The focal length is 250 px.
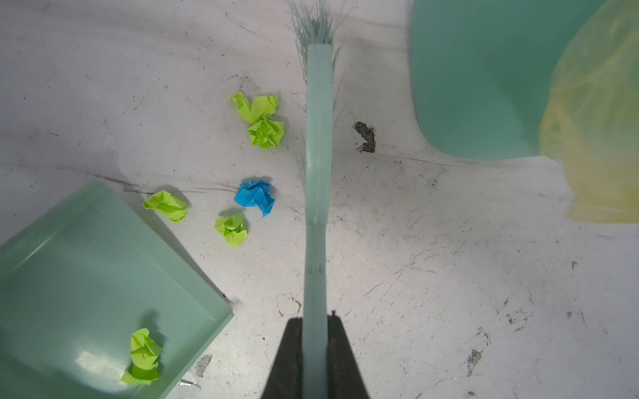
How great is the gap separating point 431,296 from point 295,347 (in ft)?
0.770

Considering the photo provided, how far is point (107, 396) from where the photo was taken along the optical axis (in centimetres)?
19.8

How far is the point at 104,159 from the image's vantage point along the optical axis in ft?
0.641

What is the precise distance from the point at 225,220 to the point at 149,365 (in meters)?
0.121

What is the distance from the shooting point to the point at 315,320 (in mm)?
79

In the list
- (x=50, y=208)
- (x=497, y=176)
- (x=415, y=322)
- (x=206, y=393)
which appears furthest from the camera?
(x=497, y=176)

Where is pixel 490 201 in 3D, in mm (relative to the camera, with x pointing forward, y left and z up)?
(286, -193, -2)

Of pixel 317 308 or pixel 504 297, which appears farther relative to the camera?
pixel 504 297

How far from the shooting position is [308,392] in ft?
0.229

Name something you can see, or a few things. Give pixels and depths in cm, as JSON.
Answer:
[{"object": "bin", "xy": [478, 71], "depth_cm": 17.4}, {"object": "brush", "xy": [318, 167], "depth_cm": 8.9}, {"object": "dustpan", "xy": [78, 281], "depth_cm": 19.0}, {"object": "table", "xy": [459, 281], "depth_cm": 27.7}]

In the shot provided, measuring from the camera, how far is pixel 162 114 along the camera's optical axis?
205 mm

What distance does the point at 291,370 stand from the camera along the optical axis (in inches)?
2.72

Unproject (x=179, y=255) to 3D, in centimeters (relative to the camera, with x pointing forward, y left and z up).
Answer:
(21.0, 12.0, -4.5)

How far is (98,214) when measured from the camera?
0.634 ft

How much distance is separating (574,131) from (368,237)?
0.164 m

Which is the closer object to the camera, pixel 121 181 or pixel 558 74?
pixel 558 74

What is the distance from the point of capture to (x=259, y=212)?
0.739 feet

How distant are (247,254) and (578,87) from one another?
22.8 cm
